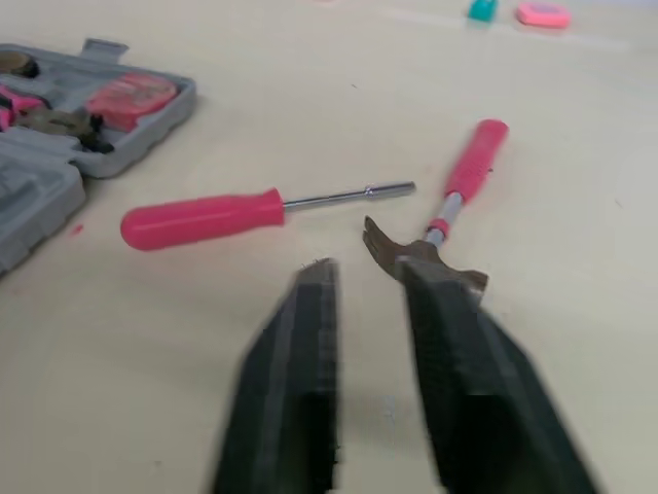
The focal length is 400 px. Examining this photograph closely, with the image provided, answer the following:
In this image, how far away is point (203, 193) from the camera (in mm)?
245

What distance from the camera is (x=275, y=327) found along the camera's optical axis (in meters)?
0.069

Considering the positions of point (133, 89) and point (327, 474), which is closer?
point (327, 474)

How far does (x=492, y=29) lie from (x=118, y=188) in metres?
0.448

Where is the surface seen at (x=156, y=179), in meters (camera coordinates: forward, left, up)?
(0.251, 0.107, 0.040)

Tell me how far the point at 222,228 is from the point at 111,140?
0.392ft

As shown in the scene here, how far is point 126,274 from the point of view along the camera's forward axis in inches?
7.94

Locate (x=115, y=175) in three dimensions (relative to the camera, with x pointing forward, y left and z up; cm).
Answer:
(25.1, 13.3, 4.3)

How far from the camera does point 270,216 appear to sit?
228 mm

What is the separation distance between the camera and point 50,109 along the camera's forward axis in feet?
0.942

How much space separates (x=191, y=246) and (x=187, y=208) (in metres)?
0.020

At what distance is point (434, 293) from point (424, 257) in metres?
0.138

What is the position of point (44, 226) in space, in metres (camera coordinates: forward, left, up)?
(0.209, 0.148, 0.009)

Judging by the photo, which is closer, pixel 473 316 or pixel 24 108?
pixel 473 316

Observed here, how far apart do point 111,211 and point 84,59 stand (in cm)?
18.4

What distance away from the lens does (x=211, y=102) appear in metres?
0.317

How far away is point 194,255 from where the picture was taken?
0.213 metres

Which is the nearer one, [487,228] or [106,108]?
[487,228]

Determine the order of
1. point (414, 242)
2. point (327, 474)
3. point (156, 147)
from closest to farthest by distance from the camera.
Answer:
point (327, 474) → point (414, 242) → point (156, 147)

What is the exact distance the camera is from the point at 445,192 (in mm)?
251

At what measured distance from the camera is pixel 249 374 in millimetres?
63

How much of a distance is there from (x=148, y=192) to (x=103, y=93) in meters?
0.110

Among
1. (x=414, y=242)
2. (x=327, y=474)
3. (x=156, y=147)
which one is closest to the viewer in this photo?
(x=327, y=474)
